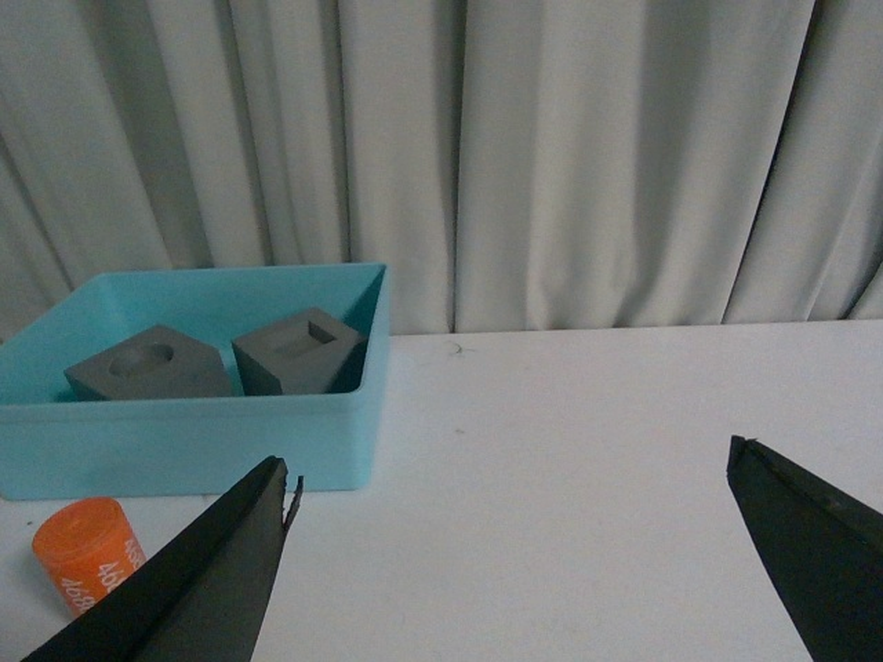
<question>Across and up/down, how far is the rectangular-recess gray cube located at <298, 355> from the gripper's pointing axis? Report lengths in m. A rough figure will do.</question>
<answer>0.13 m left, 0.18 m down</answer>
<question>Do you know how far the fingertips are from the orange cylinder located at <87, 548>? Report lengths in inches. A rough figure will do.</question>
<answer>12 in</answer>
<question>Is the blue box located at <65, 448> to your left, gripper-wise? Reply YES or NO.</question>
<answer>YES</answer>
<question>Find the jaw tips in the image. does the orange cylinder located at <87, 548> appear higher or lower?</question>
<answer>lower</answer>
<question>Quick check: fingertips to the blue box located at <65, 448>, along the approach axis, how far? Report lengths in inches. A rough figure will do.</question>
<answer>9 in</answer>
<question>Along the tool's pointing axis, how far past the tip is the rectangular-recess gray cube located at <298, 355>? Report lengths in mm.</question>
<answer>327 mm</answer>
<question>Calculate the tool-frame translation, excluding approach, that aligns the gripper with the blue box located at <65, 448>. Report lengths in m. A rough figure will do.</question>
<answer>0.29 m left, 0.21 m down</answer>
